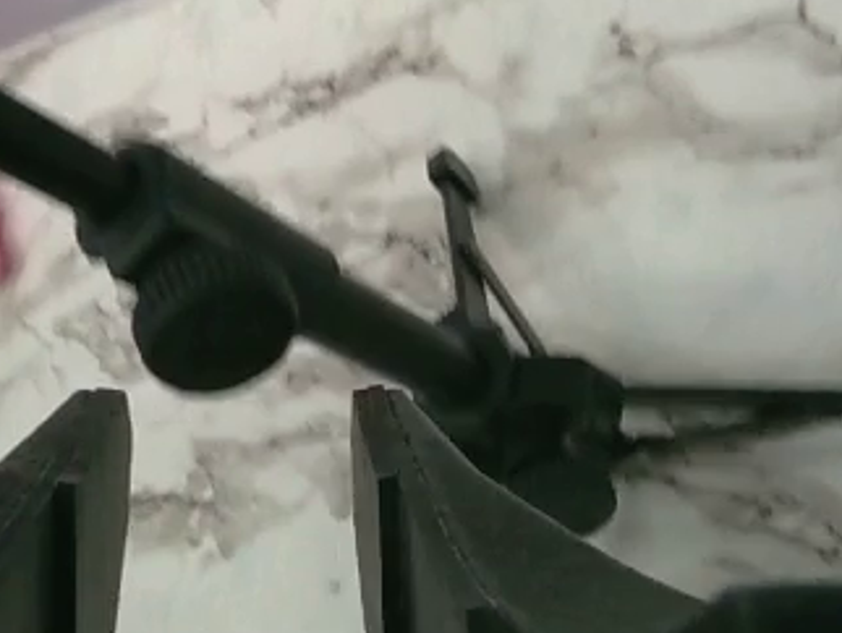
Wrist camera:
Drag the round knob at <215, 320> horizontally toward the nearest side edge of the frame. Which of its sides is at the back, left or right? right
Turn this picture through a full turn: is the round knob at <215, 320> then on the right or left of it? left
